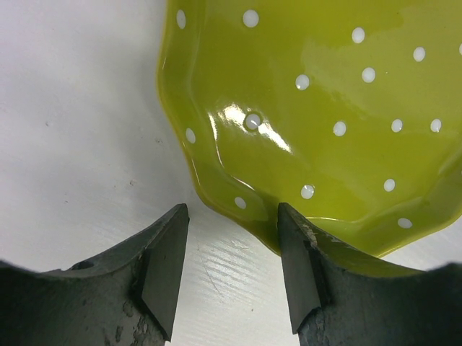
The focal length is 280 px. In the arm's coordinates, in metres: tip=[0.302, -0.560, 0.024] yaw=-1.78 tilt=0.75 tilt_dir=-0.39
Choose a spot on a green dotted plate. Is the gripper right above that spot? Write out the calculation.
Green dotted plate: pixel (318, 106)
Spot straight below the gripper: (230, 208)
Gap right in the image ≈ 0.044 m
Gap up in the image ≈ 0.053 m
Image right, in the arm's axes = (cos(yaw), sin(yaw)) = (cos(-1.78), sin(-1.78)) = (-0.208, -0.978)
Image up, in the arm's axes = (-sin(yaw), cos(yaw)) = (0.978, -0.208)
Move = gap right * image right + gap up * image up = 0.044 * (-0.208, -0.978) + 0.053 * (0.978, -0.208) = (0.043, -0.054) m
Target = tip + move = (0.302, -0.560) + (0.043, -0.054) = (0.345, -0.614) m
Distance to move = sqrt(0.043^2 + (-0.054)^2) = 0.069 m
Lined up (within 0.02 m)? 0.069 >= 0.02, so no
